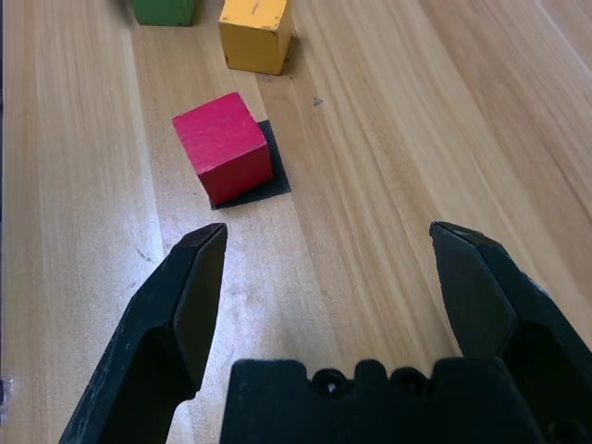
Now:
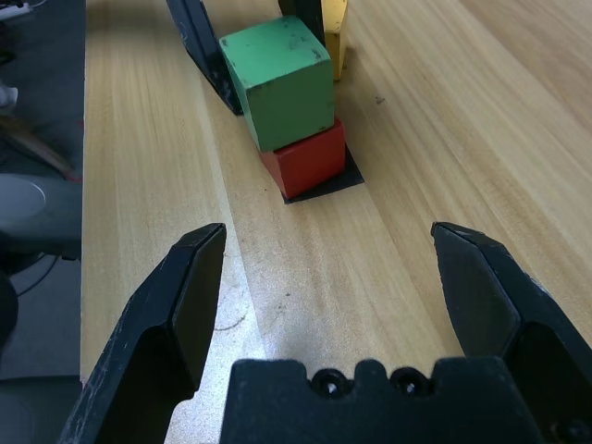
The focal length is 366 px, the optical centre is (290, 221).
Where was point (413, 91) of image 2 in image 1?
[352, 94]
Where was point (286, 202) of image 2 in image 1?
[213, 208]
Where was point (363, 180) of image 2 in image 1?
[289, 190]
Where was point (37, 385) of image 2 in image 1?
out of view
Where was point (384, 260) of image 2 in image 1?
[299, 273]
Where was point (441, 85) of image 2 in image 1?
[380, 90]
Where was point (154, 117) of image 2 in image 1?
[81, 100]
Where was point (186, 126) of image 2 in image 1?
[116, 113]
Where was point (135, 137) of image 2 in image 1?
[61, 122]
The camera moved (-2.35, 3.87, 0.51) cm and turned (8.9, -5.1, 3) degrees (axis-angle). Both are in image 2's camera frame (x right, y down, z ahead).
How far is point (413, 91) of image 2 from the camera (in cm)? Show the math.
In image 1: (352, 94)
Lens distortion: small
Without the rotation = (352, 94) rotated by (-8.9, 5.1, -3) degrees = (378, 149)
Parallax in y = 149 - 91 = 58 px
Pixels from centre = 149 - 221 = -72 px
Depth = (focal length × move down - pixels from centre × move ahead) / parallax = (366 × 3.87 - (-72) × 0.51) / 58 = (1416.42 - (-36.72)) / 58 = 1453.14 / 58 = 25.1 cm
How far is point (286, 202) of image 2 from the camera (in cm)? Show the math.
In image 1: (213, 208)
Lens distortion: small
Without the rotation = (213, 208) rotated by (-8.9, 5.1, -3) degrees = (247, 268)
Parallax in y = 268 - 202 = 66 px
Pixels from centre = 268 - 221 = 47 px
Depth = (focal length × move down - pixels from centre × move ahead) / parallax = (366 × 3.87 - 47 × 0.51) / 66 = (1416.42 - 23.97) / 66 = 1392.45 / 66 = 21.1 cm
